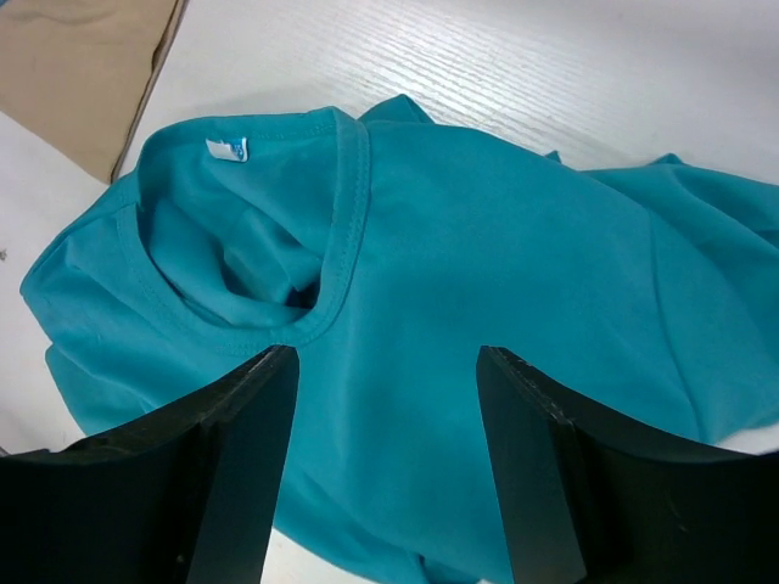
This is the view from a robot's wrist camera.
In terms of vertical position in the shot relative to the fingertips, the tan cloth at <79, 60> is further up.
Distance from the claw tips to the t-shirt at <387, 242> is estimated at 61 millimeters.
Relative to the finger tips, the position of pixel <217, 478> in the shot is lower.
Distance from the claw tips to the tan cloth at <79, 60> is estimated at 314 millimeters.
